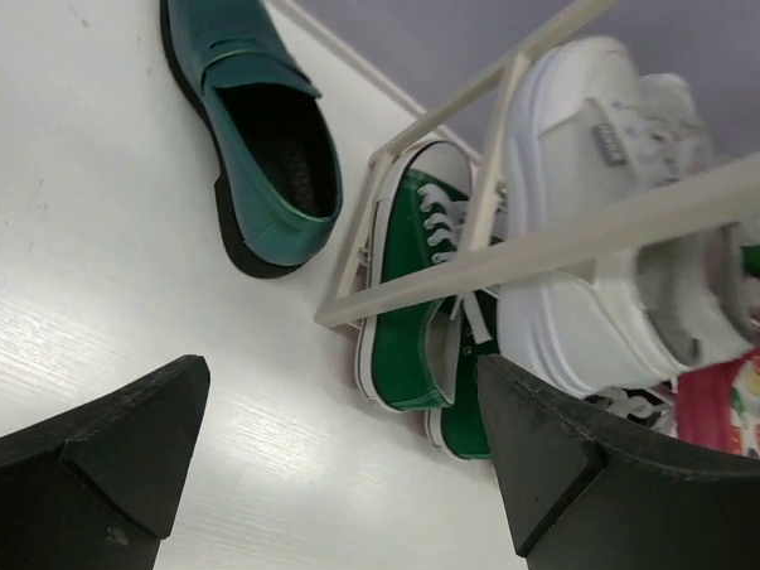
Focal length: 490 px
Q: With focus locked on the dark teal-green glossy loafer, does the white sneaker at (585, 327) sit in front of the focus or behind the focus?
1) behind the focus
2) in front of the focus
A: 2
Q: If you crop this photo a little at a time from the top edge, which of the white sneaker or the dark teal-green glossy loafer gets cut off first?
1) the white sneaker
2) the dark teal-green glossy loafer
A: 2
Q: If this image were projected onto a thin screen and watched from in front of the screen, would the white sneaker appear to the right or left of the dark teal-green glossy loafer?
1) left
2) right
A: 2
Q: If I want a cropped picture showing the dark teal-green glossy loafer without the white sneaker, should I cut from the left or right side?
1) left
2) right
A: 2
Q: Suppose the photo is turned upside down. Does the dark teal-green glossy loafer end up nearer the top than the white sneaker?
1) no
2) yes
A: 1
